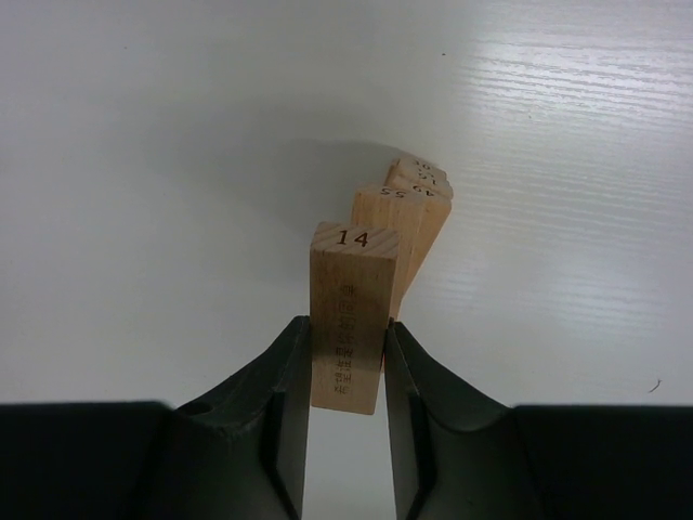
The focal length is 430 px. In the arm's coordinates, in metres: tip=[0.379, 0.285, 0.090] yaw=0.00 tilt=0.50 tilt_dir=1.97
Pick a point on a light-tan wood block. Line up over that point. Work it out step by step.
Light-tan wood block: pixel (436, 205)
Where the gripper would land: (346, 327)
Gap right in the picture: about 0.028 m
Gap up in the picture: about 0.037 m
Picture right, in the arm's axes = (cos(yaw), sin(yaw)) = (cos(0.00), sin(0.00)) = (1.000, 0.000)
Picture up, in the arm's axes = (-sin(yaw), cos(yaw)) = (0.000, 1.000)
Move = gap right * picture right + gap up * picture up = 0.028 * (1.000, 0.000) + 0.037 * (0.000, 1.000) = (0.028, 0.037) m
Goal = tip + move = (0.379, 0.285) + (0.028, 0.037) = (0.407, 0.322) m
Length of the move = sqrt(0.028^2 + 0.037^2) = 0.046 m
Lined up already (within 0.02 m)? 0.046 >= 0.02, so no
